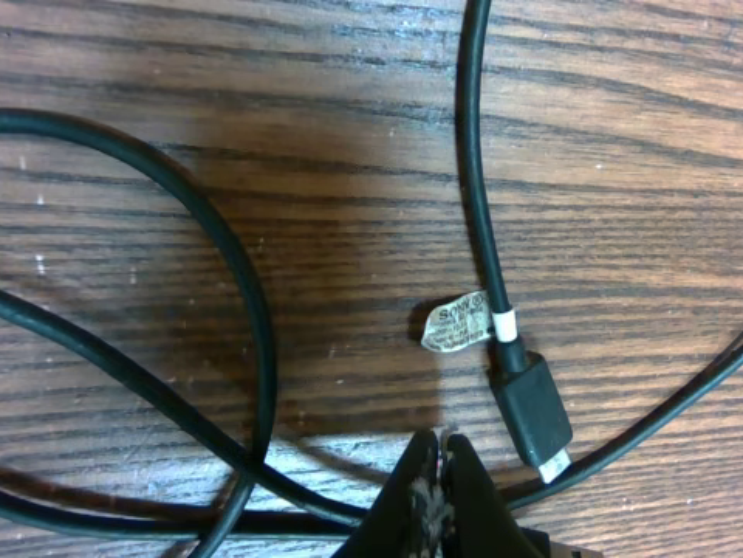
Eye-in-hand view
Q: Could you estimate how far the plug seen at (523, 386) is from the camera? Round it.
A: Around 4 in.
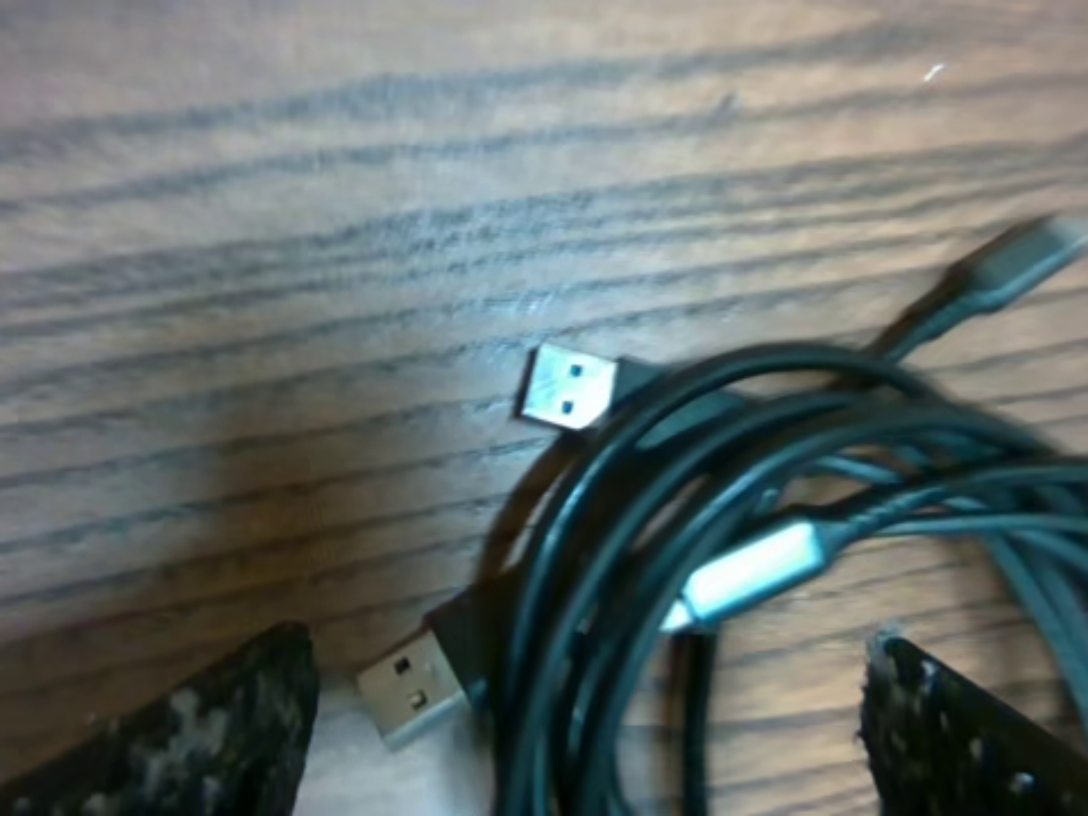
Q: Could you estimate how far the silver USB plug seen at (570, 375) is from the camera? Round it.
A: Around 5 in.
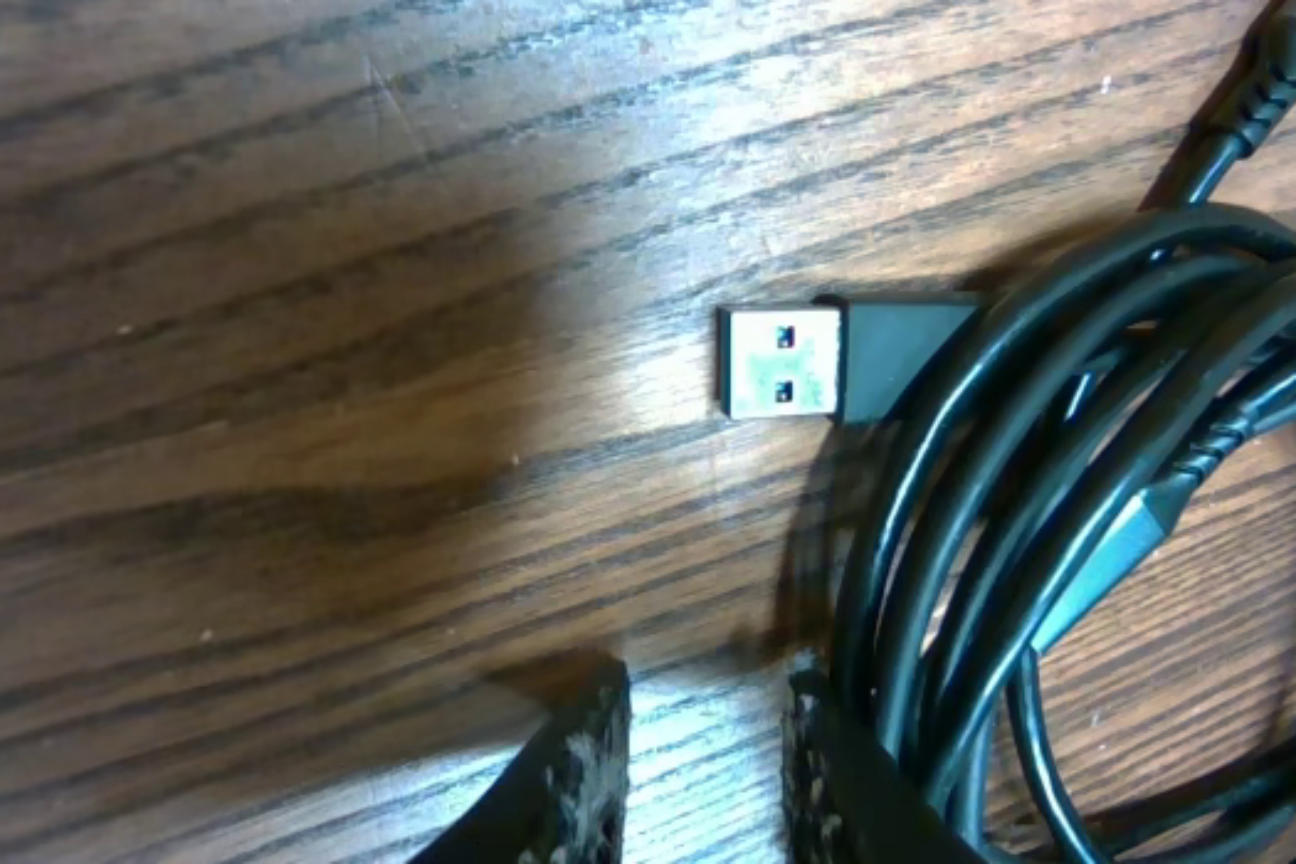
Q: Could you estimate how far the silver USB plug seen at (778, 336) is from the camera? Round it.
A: Around 4 in.
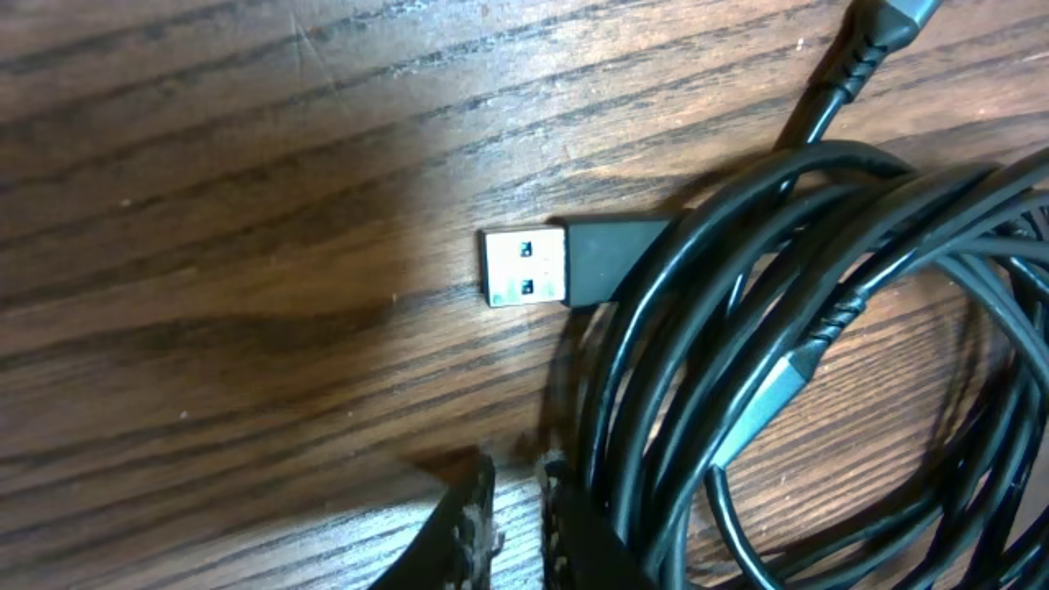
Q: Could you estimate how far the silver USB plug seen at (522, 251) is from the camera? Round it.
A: Around 3 in.
